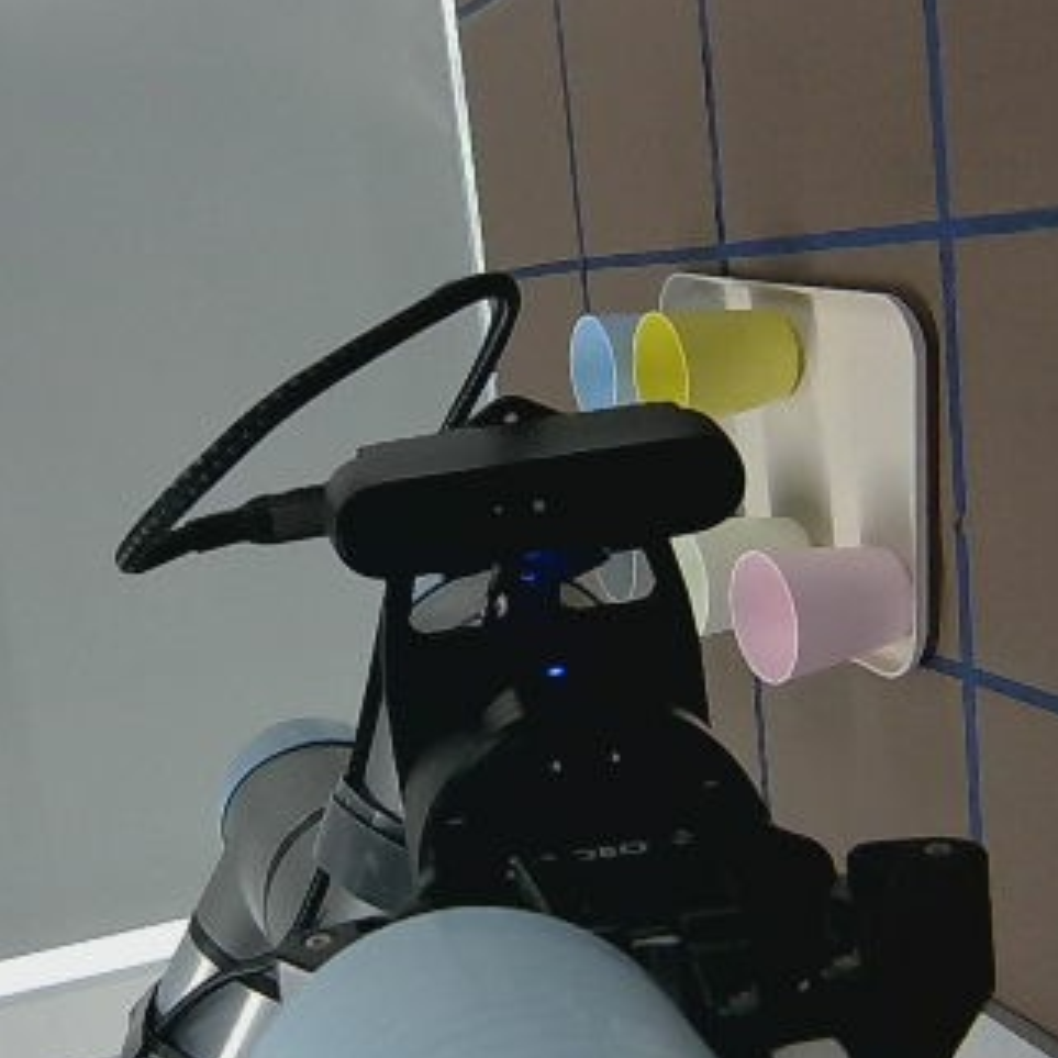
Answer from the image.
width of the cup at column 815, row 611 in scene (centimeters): 7
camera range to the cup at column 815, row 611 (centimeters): 85
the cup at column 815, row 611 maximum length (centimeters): 10
